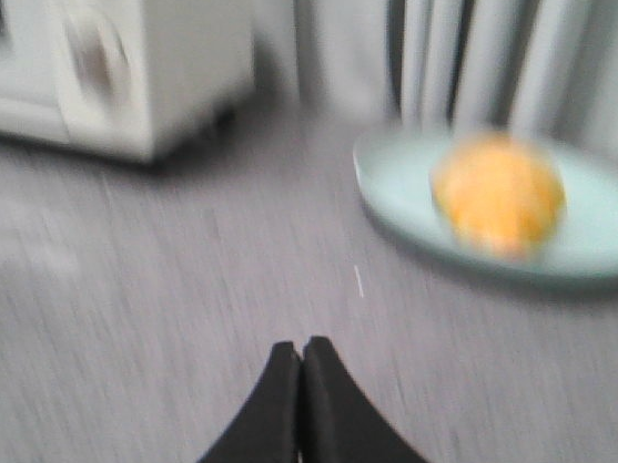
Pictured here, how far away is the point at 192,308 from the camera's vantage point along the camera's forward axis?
0.266 metres

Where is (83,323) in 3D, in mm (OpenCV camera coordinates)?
(-102, 42, 247)

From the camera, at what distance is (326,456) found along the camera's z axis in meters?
0.072

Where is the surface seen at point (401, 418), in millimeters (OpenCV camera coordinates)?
(37, 74, 217)

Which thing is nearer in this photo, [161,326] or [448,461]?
[448,461]

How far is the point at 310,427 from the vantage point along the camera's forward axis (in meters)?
0.087

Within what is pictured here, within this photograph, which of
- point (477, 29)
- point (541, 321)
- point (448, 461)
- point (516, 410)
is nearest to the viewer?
point (448, 461)

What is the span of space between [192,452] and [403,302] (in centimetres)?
13.8

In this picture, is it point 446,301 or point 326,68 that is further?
point 326,68

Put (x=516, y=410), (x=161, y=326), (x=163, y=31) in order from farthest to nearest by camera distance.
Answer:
(x=163, y=31) > (x=161, y=326) > (x=516, y=410)

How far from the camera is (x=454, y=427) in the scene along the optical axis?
0.216 meters

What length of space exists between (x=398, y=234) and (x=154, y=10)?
0.661ft

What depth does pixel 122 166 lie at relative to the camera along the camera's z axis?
40.7 cm

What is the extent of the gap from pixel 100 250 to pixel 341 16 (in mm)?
392

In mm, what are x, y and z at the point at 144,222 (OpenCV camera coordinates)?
(-102, -6, 337)

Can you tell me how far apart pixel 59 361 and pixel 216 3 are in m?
0.290

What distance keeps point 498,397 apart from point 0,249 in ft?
0.860

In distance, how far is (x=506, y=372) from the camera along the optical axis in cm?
24.7

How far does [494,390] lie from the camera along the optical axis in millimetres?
236

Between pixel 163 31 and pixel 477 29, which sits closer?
pixel 163 31

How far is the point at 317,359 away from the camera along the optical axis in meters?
0.101

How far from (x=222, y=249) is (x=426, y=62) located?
35.1 centimetres

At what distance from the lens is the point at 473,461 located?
0.663ft
